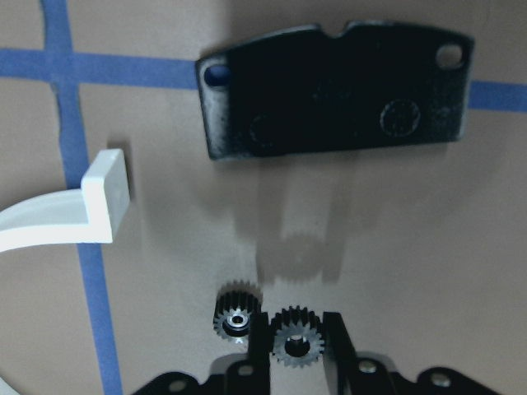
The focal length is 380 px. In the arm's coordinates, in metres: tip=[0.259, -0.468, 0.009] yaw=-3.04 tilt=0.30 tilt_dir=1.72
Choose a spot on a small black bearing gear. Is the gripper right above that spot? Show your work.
Small black bearing gear: at (295, 343)
Where the gripper would land: (295, 335)
Error right in the picture ~ -0.001 m
Error up in the picture ~ 0.008 m, after correcting for the viewing angle (in raw pixels, the point is below the landing spot)
Picture right, in the arm's axes = (cos(yaw), sin(yaw)) = (cos(-3.04), sin(-3.04)) = (-0.995, -0.101)
Picture up, in the arm's axes = (-sin(yaw), cos(yaw)) = (0.101, -0.995)
Move = error right * picture right + error up * picture up = -0.001 * (-0.995, -0.101) + 0.008 * (0.101, -0.995) = (0.002, -0.008) m
Goal = tip + move = (0.259, -0.468) + (0.002, -0.008) = (0.261, -0.476) m
Length of the move = sqrt(0.002**2 + (-0.008)**2) = 0.008 m
Lined up (within 0.02 m)? 0.008 < 0.02, so yes
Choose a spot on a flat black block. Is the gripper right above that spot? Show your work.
Flat black block: at (333, 86)
Where the gripper would land: (295, 335)
Error right in the picture ~ 0.012 m
Error up in the picture ~ 0.100 m
Picture right, in the arm's axes = (cos(yaw), sin(yaw)) = (cos(-3.04), sin(-3.04)) = (-0.995, -0.101)
Picture up, in the arm's axes = (-sin(yaw), cos(yaw)) = (0.101, -0.995)
Move = error right * picture right + error up * picture up = 0.012 * (-0.995, -0.101) + 0.100 * (0.101, -0.995) = (-0.002, -0.101) m
Goal = tip + move = (0.259, -0.468) + (-0.002, -0.101) = (0.257, -0.569) m
Length of the move = sqrt((-0.002)**2 + (-0.101)**2) = 0.101 m
Lined up (within 0.02 m)? 0.101 >= 0.02, so no
